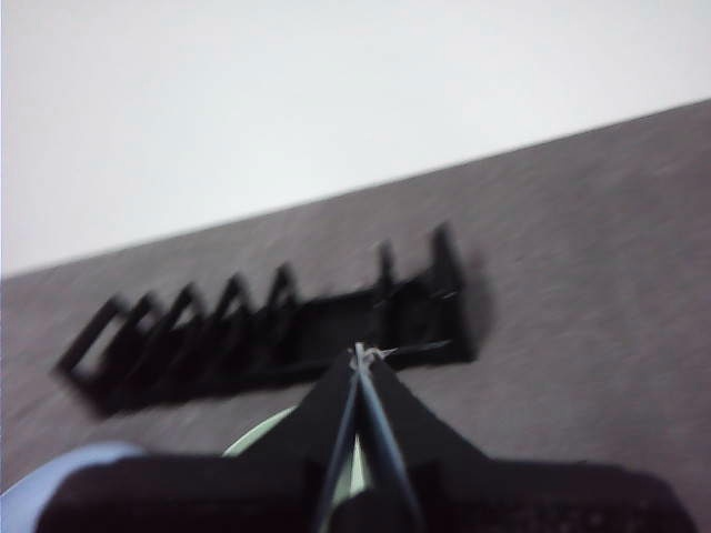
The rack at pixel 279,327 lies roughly 15.4 inches from the fingertips.
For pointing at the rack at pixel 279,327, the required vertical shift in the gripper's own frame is down.
